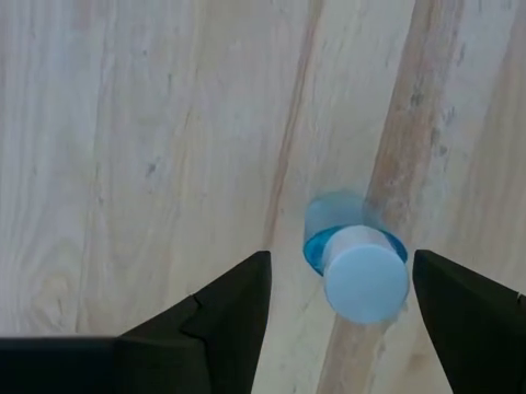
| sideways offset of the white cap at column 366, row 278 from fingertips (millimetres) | right: 6 |
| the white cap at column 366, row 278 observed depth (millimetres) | 95 |
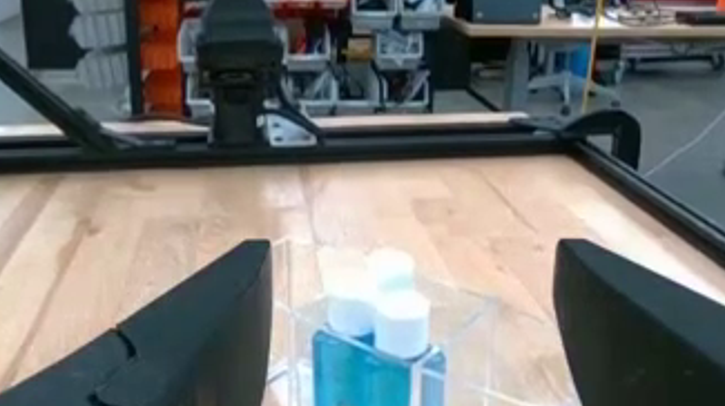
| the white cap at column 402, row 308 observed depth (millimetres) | 302 |
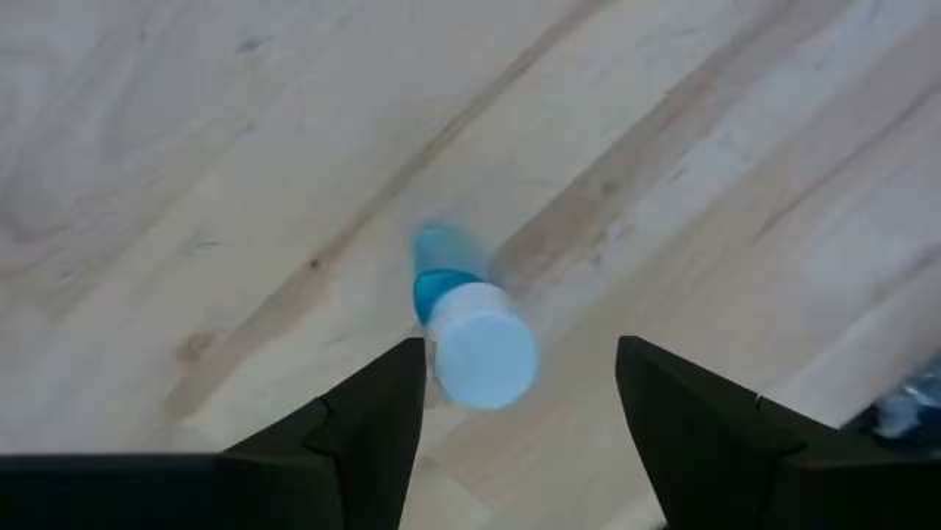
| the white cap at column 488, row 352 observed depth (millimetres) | 99 |
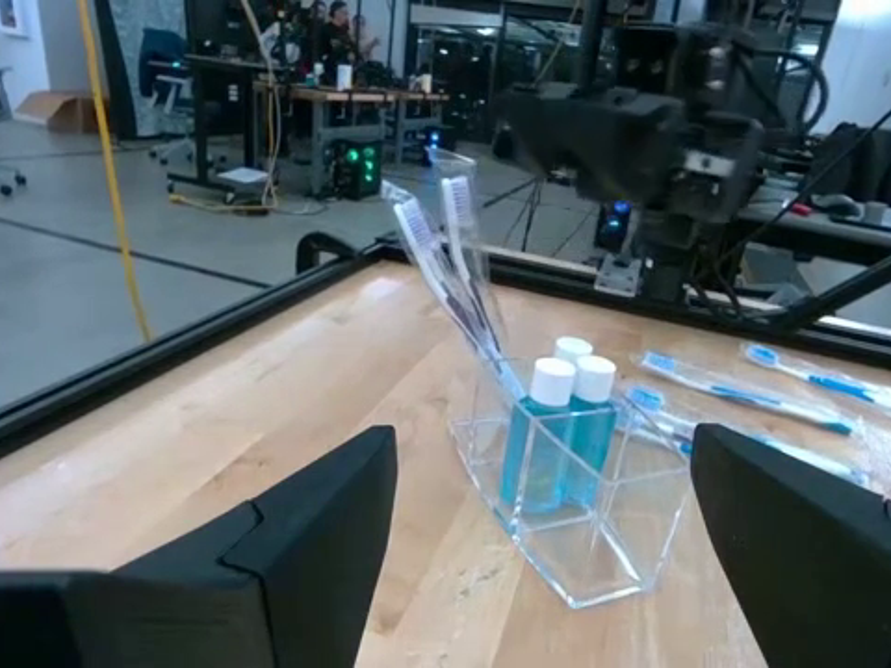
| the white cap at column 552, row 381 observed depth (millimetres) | 336 |
